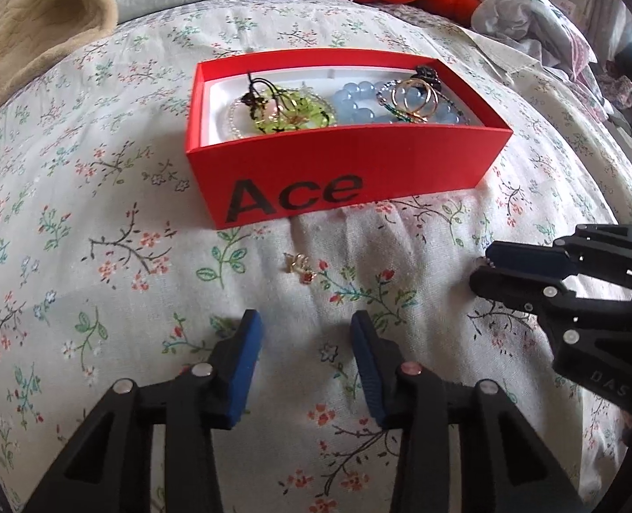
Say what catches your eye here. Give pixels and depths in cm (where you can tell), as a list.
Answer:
- blue bead bracelet [355,101]
- green pendant [289,114]: 12.8 cm
- small gold earring [299,267]: 13.4 cm

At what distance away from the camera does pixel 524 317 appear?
123mm

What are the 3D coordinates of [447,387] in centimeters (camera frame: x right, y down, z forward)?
(4.2, 4.1, 7.1)

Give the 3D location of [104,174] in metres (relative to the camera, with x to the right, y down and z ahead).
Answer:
(-0.151, -0.059, 0.144)

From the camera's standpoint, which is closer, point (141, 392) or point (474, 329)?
point (141, 392)

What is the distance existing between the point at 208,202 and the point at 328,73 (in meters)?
0.115

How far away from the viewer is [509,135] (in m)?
0.121

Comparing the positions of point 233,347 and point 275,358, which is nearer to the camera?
point 233,347

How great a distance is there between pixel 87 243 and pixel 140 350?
73mm

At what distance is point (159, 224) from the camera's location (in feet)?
0.435

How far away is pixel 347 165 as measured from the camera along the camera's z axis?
12.0 centimetres

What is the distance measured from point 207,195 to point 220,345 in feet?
0.212

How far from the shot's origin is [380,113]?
128mm

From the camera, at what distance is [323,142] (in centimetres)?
10.3

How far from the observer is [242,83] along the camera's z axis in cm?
13.8

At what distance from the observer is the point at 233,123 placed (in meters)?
0.125

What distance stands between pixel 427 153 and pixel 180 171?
14.6cm

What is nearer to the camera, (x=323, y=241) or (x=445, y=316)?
(x=445, y=316)
